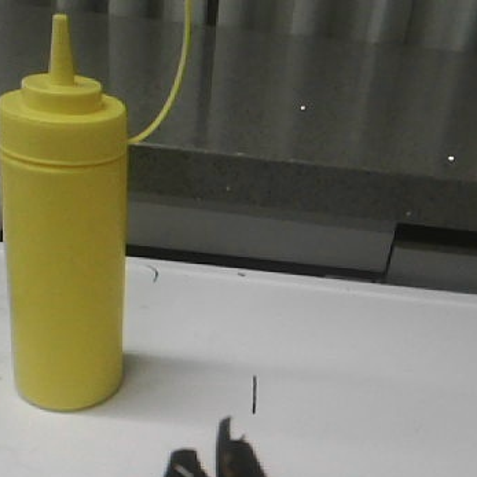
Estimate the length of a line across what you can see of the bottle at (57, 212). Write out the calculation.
Actual size ≈ 6.3 cm
Opposite edges: (2, 214), (127, 210)
Size in the image = √((127 − 2)² + (214 − 210)²) = 125 px
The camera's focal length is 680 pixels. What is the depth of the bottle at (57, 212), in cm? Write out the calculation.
Distance = focal length × actual size / size in the image = 680 × 6.3 / 125 = 34.3 cm
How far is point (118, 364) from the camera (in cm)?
39.9
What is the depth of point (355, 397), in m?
0.42
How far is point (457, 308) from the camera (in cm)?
52.6
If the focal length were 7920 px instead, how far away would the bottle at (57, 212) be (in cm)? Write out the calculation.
Distance = focal length × actual size / size in the image = 7920 × 6.3 / 125 = 399.2 cm
